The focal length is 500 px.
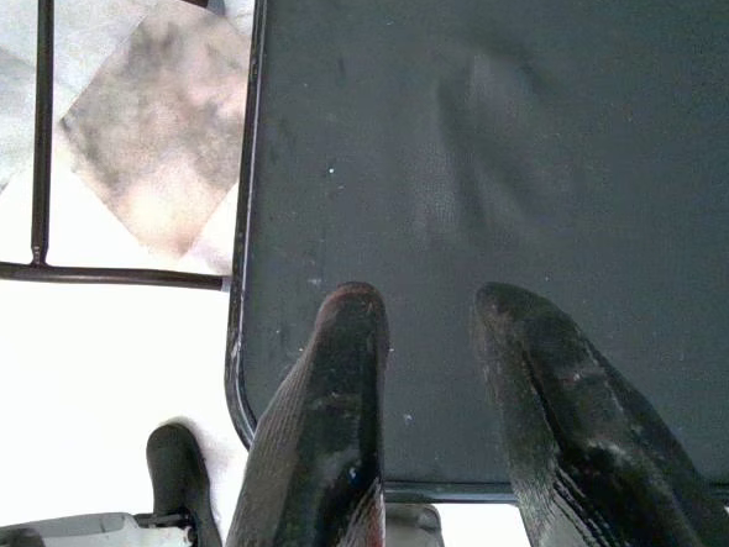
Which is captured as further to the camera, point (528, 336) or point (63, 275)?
point (63, 275)

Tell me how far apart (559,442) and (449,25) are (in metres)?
0.307

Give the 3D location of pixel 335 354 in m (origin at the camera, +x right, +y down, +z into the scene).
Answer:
(-0.004, 0.011, 0.069)

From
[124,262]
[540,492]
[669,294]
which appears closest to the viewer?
[540,492]

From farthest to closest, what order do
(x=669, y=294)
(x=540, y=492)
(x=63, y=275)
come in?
1. (x=63, y=275)
2. (x=669, y=294)
3. (x=540, y=492)

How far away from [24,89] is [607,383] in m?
1.017

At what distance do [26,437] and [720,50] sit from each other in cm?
87.6

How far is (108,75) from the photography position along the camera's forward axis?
815 millimetres

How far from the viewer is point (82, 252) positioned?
75.3 cm

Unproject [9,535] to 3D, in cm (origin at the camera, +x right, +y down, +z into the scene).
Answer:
(-28.1, 20.8, 40.7)

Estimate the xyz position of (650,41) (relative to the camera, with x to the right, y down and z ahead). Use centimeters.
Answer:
(17.7, -14.4, 30.2)

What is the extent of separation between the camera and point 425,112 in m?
0.299

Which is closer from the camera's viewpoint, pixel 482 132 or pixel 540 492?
pixel 540 492

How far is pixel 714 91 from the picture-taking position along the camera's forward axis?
11.65 inches

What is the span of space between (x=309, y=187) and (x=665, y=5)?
9.85 inches

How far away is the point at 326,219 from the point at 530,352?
227 millimetres

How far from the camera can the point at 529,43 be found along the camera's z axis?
12.02 inches

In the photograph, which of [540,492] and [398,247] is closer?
[540,492]

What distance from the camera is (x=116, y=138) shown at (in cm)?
78.8

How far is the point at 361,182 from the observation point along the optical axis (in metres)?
0.292

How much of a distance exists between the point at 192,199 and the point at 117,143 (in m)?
0.162

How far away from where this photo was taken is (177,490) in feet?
2.159

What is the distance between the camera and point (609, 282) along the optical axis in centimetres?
28.2
